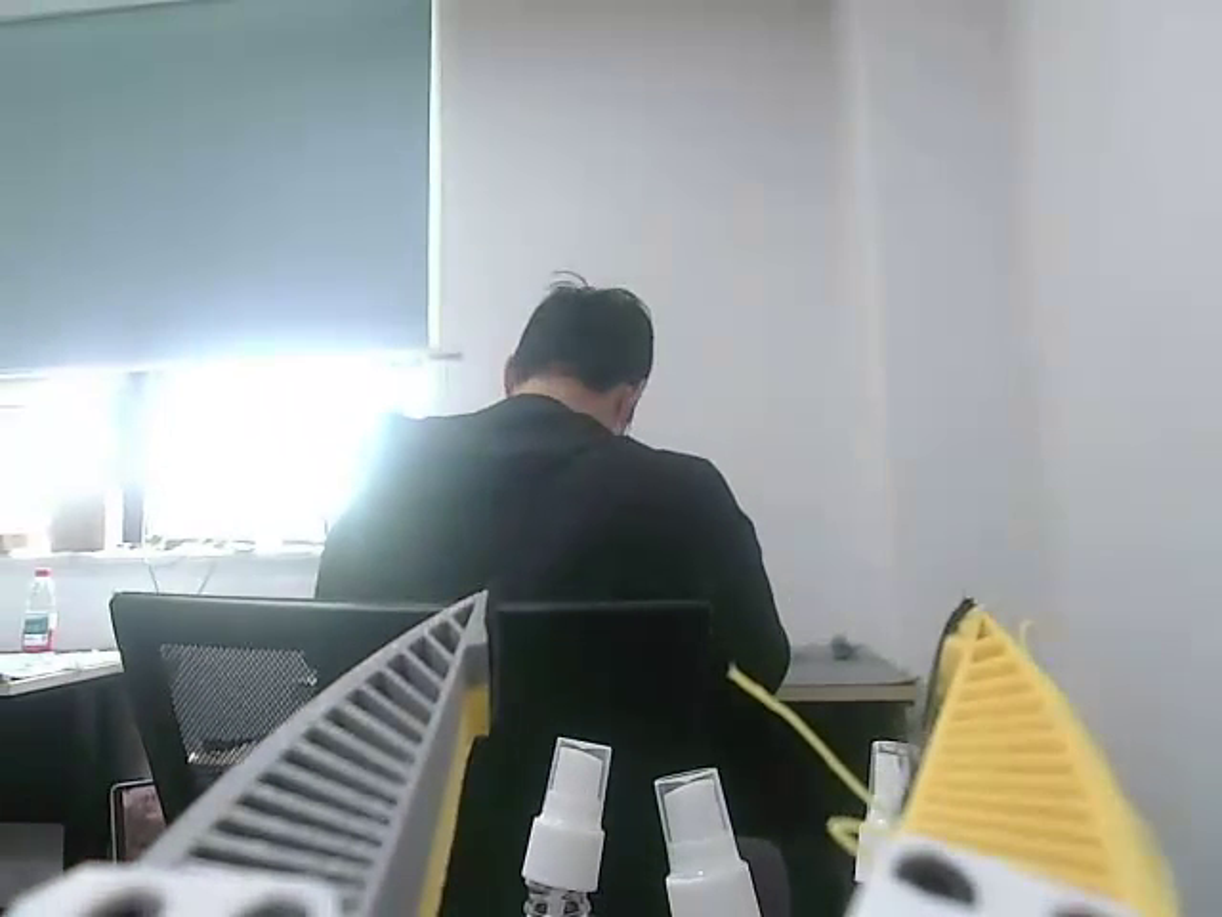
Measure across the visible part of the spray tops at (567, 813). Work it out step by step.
Real span ≈ 1.9 cm
Opposite edges: (542, 810), (601, 819)
Span in pixels = √((601 - 542)² + (819 - 810)²) = 60 px
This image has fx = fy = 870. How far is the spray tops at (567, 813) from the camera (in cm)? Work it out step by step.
Distance from the camera = focal length · real span / span in pixels = 870 · 1.9 / 60 = 27.6 cm
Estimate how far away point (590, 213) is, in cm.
212.9
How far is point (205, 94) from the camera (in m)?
2.630
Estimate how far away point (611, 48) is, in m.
2.207
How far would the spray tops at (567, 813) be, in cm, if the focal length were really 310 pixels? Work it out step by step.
Distance from the camera = focal length · real span / span in pixels = 310 · 1.9 / 60 = 9.8 cm
